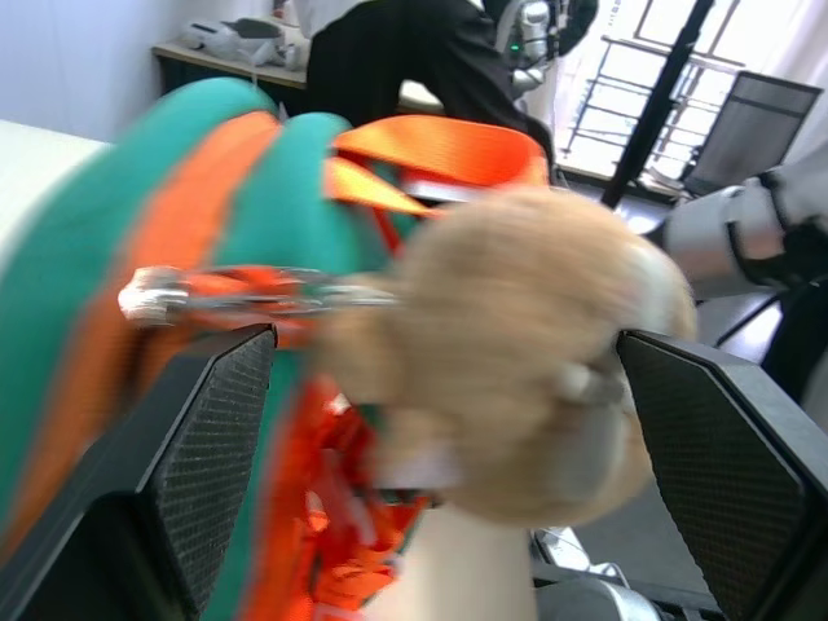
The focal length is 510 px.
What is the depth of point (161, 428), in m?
0.063
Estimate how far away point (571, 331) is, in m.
0.100
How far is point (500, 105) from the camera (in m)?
1.016
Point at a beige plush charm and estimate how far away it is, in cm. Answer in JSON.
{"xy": [489, 368], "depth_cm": 10.0}
